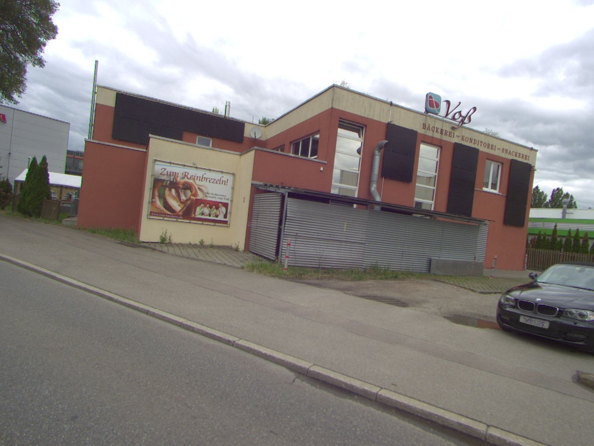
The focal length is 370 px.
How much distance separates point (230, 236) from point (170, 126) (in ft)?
28.6

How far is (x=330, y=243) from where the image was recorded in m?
11.9

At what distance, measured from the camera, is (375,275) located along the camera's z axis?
11972mm

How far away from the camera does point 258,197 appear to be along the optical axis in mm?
13291

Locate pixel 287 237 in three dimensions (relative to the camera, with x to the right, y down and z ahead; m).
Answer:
(-0.27, 0.43, 11.32)

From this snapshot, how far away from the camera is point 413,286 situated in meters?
10.6

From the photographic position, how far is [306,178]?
581 inches

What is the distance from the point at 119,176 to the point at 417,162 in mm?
14031

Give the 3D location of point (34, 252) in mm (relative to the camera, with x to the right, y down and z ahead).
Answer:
(-7105, 782, 10287)

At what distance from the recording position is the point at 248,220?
13840 mm

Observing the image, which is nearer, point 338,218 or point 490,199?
point 338,218

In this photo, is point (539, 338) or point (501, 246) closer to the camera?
point (539, 338)

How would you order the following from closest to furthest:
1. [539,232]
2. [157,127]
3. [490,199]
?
[490,199]
[157,127]
[539,232]

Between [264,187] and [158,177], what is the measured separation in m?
4.48

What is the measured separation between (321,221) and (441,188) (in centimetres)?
876

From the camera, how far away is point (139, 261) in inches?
408

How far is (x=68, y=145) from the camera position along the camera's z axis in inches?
2397

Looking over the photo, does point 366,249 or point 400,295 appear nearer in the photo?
point 400,295

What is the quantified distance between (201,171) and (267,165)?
9.55ft

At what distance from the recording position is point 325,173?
1506cm

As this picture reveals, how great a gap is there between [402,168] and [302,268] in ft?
26.5

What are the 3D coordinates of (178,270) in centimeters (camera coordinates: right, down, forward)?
(-301, 118, 944)

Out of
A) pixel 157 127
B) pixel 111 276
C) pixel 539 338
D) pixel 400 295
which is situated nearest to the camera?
pixel 539 338
